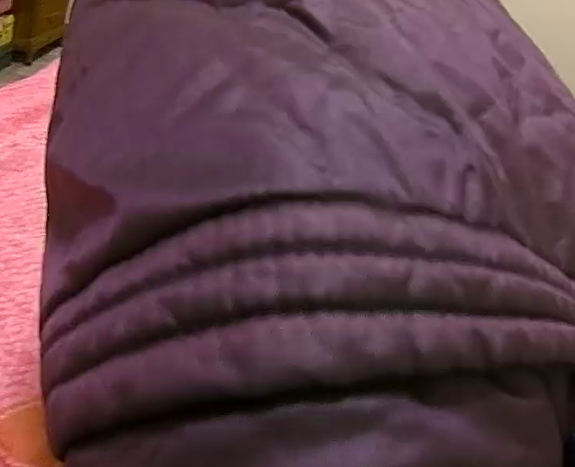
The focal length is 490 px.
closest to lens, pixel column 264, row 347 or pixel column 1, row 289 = Pixel column 264, row 347.
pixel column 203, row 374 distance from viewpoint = 5.4 cm.
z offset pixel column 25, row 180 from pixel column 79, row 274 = 24.2 cm.
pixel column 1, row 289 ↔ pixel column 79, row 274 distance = 21.2 cm.
